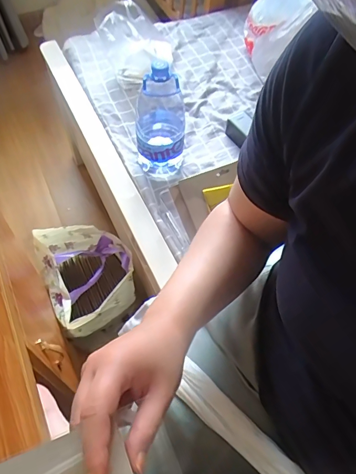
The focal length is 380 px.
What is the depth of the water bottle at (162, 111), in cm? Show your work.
Edges: (160, 59), (160, 177)
Actual span: about 23.8 cm
Span in the image = 177 - 59 = 118 px
Depth = focal length * actual span / span in the image = 380 * 23.8 / 118 = 76.6 cm
